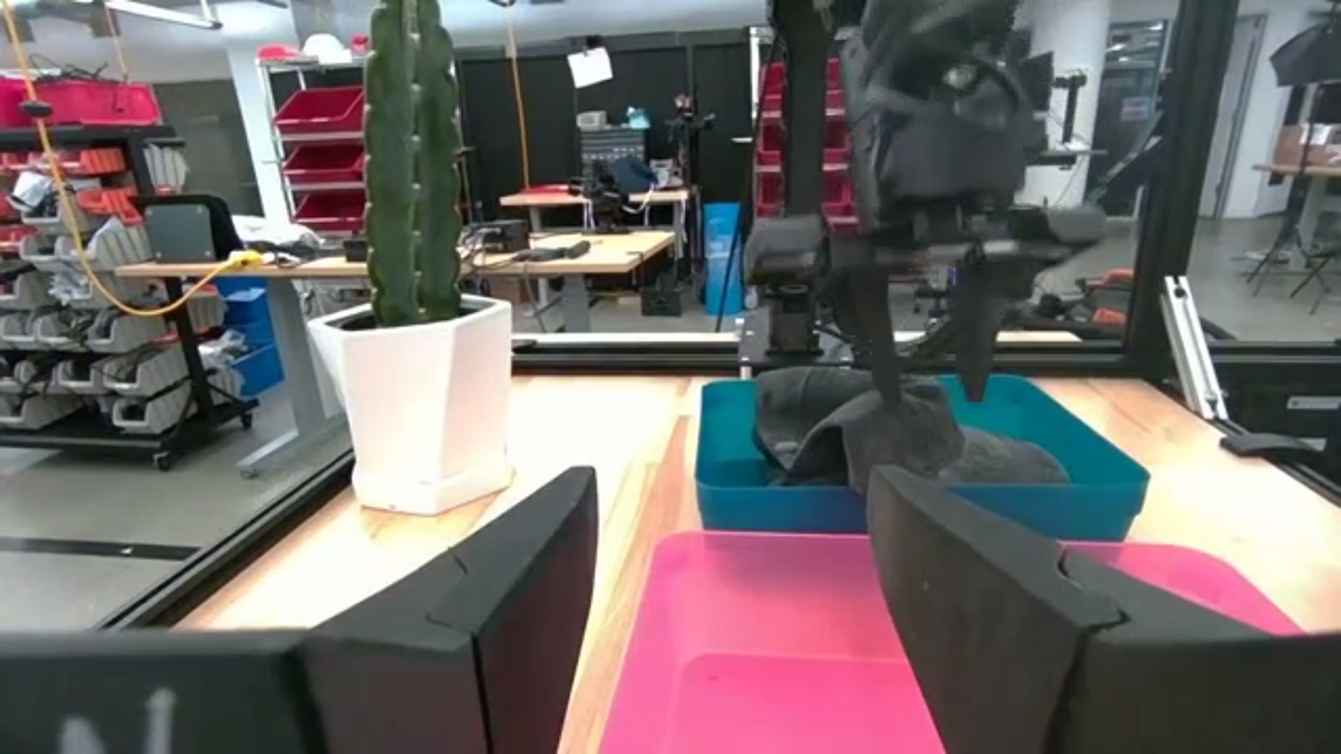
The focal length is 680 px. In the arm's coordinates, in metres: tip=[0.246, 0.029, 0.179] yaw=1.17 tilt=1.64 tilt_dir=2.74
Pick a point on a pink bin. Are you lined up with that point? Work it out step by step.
Pink bin: at (841, 627)
Spot straight below the gripper: below the picture
Error right in the picture ≈ 0.070 m
Error up in the picture ≈ 0.200 m
Picture right, in the arm's axes = (cos(yaw), sin(yaw)) = (cos(1.17), sin(1.17)) = (0.390, 0.921)
Picture up, in the arm's axes = (-sin(yaw), cos(yaw)) = (-0.921, 0.390)
Move = error right · picture right + error up · picture up = 0.070 · (0.390, 0.921) + 0.200 · (-0.921, 0.390) = (-0.157, 0.142) m
Goal = tip + move = (0.246, 0.029) + (-0.157, 0.142) = (0.089, 0.171) m
Length of the move = √((-0.157)² + 0.142²) = 0.212 m
Lined up (within 0.02 m)? 0.212 ≥ 0.02, so no
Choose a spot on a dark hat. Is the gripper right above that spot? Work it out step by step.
Dark hat: at (881, 438)
Spot straight below the gripper: below the picture
Error right in the picture ≈ 0.098 m
Error up in the picture ≈ 0.247 m
Picture right, in the arm's axes = (cos(yaw), sin(yaw)) = (cos(1.17), sin(1.17)) = (0.390, 0.921)
Picture up, in the arm's axes = (-sin(yaw), cos(yaw)) = (-0.921, 0.390)
Move = error right · picture right + error up · picture up = 0.098 · (0.390, 0.921) + 0.247 · (-0.921, 0.390) = (-0.189, 0.187) m
Goal = tip + move = (0.246, 0.029) + (-0.189, 0.187) = (0.057, 0.216) m
Length of the move = √((-0.189)² + 0.187²) = 0.266 m
Lined up (within 0.02 m)? 0.266 ≥ 0.02, so no
